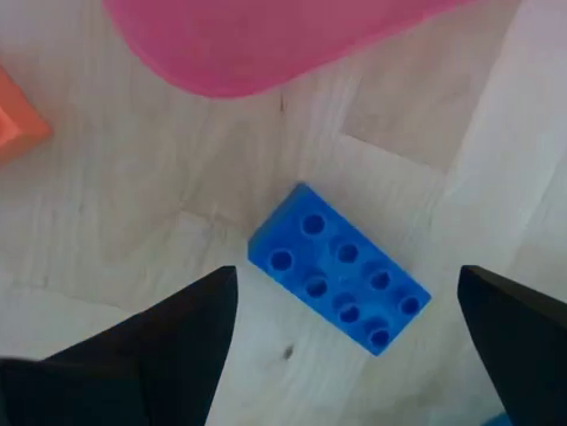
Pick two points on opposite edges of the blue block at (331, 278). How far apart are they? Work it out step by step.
True size ≈ 3.0 cm
Edge pixels: (307, 305), (366, 239)
Size in the image = √((366 − 307)² + (305 − 239)²) = 89 px
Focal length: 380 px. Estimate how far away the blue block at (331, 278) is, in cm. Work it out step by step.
Depth = focal length × true size / size in the image = 380 × 3.0 / 89 = 12.8 cm
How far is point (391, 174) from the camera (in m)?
0.149
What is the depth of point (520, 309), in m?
0.079
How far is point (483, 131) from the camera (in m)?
0.152
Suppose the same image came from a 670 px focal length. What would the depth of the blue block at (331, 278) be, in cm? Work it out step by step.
Depth = focal length × true size / size in the image = 670 × 3.0 / 89 = 22.6 cm
